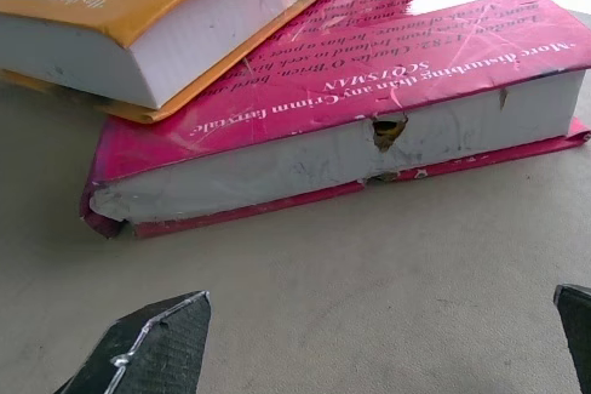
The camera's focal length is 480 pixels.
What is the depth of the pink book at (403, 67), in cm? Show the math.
Real span ≈ 15.8 cm
Edge pixels: (103, 131), (587, 29)
Span in the image = √((587 - 103)² + (131 - 29)²) = 495 px
Distance from the camera = focal length × real span / span in the image = 480 × 15.8 / 495 = 15.3 cm
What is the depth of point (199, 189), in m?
0.146
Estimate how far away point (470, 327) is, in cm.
12.1
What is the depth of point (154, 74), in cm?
14.1
